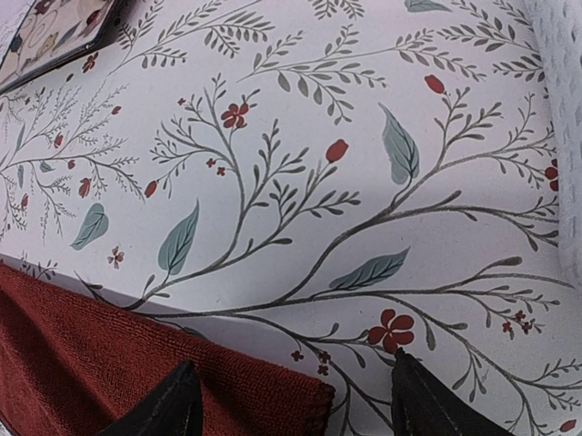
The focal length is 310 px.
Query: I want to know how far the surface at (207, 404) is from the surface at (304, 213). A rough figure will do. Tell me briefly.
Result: A string stretched from the surface at (207, 404) to the surface at (304, 213) would measure 3 in.
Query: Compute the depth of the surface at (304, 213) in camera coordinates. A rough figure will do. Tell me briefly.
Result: The camera sees the surface at (304, 213) at a depth of 4 in.
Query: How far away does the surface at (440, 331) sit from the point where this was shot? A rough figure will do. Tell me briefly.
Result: The camera is separated from the surface at (440, 331) by 4 in.
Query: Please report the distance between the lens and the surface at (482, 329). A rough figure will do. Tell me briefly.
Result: The surface at (482, 329) has a depth from the camera of 4 in.
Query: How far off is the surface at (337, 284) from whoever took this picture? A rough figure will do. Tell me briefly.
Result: From the viewpoint of this photo, the surface at (337, 284) is 4 in away.
